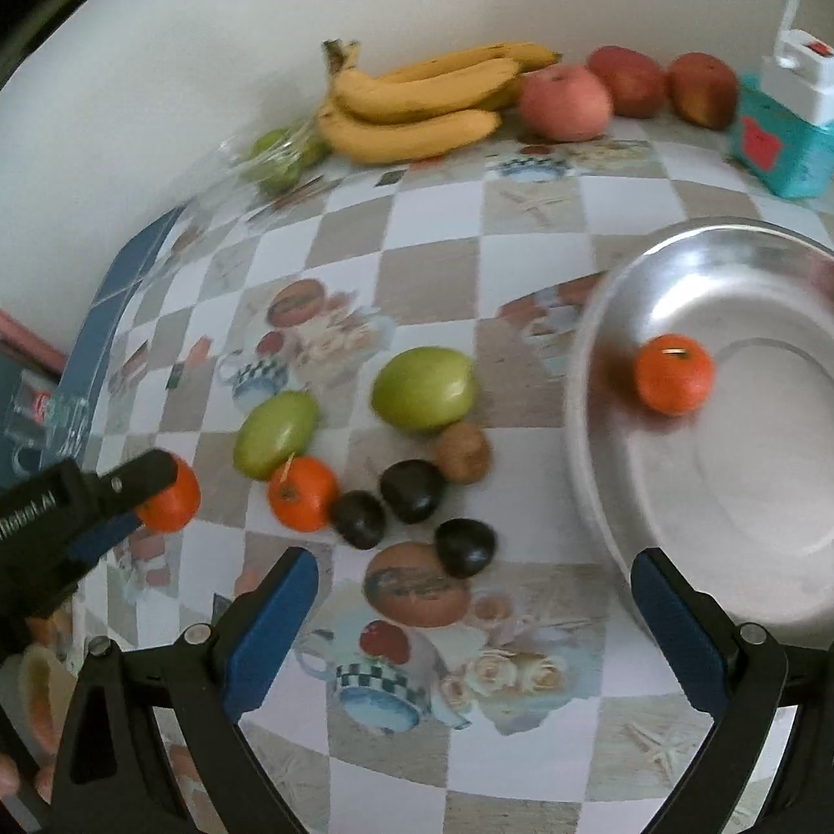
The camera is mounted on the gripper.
[INFO] the small brown fruit near (460, 450) width: 2.3 centimeters
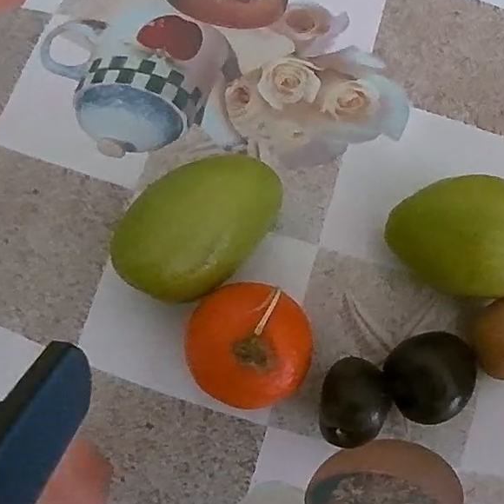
[INFO] the orange near (247, 336) width: 3.4 centimeters
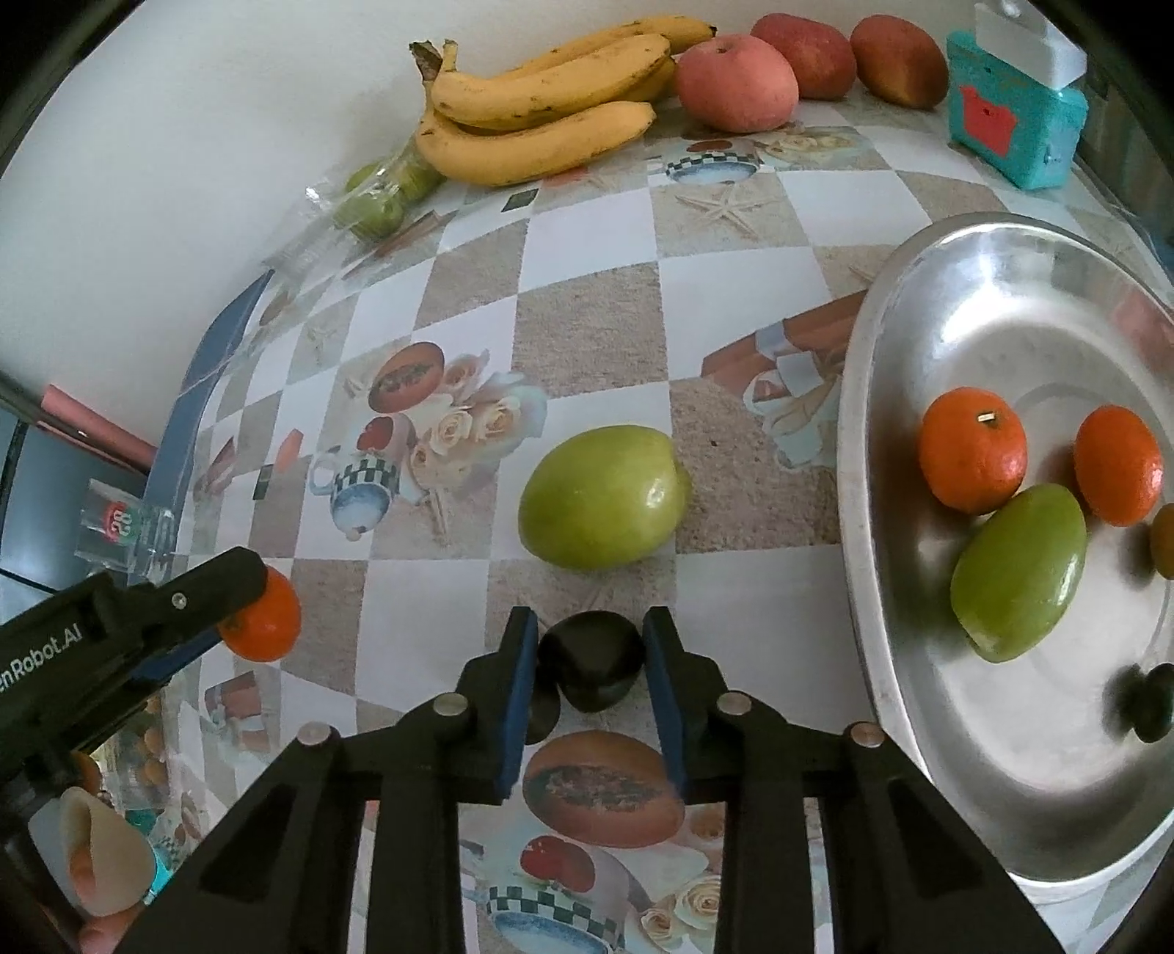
[INFO] the green fruit near (605, 498) width: 4.8 centimeters
